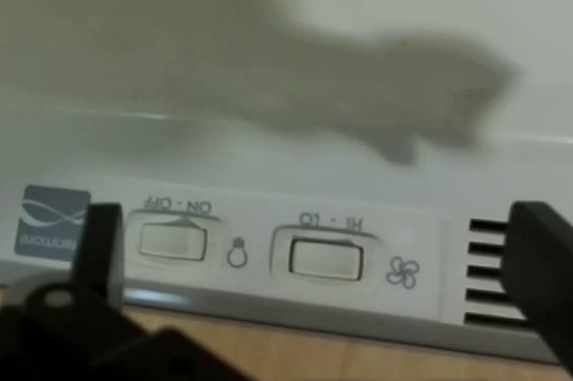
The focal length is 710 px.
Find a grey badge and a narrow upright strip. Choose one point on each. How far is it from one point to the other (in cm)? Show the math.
Grey badge: pixel (45, 223), depth ≈ 22.7 cm
Narrow upright strip: pixel (259, 168), depth ≈ 21.7 cm
Difference in the image plane ≈ 7.0 cm
Depth difference = 22.7 - 21.7 = 1.0 cm
Distance = √(difference in the image plane² + depth difference²) = √(7.0² + 1.0²) = 7.1 cm
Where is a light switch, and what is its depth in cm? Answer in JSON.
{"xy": [173, 240], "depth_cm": 21.8}
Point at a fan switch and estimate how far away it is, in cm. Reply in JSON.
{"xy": [326, 259], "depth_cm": 20.8}
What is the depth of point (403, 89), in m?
0.20
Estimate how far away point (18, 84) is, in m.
0.23
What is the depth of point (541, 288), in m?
0.14
